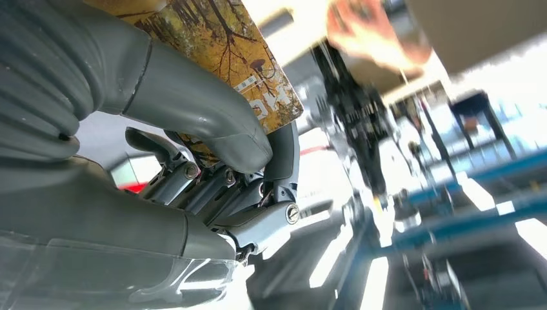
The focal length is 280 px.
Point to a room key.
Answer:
(222, 39)

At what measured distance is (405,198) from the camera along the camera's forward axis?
2.213 metres

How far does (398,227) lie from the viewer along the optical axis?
7.128 feet
